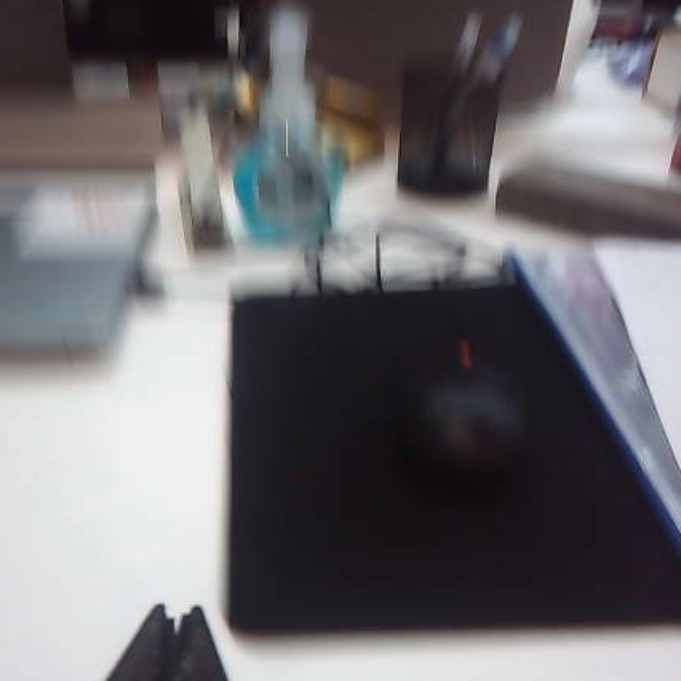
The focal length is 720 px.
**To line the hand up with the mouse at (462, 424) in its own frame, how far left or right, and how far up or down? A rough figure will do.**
4 inches right, 5 inches down

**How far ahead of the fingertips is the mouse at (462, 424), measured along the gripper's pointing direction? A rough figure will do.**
8 inches

